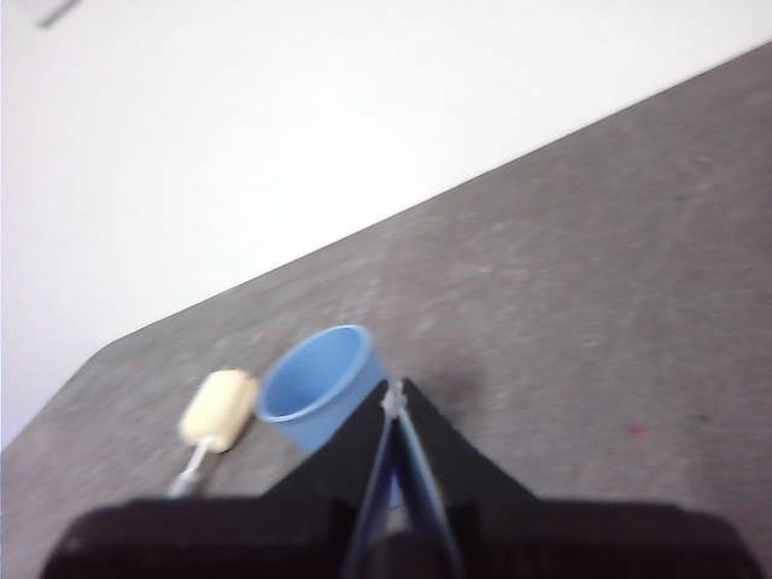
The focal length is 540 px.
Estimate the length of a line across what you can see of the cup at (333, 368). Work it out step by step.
Physical span ~ 7.9 cm
Edge pixels: (277, 427), (368, 332)
Span in the image = sqrt((368 - 277)**2 + (427 - 332)**2) = 132 px
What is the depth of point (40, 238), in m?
0.949
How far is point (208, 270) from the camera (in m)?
0.935
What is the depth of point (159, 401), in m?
0.710
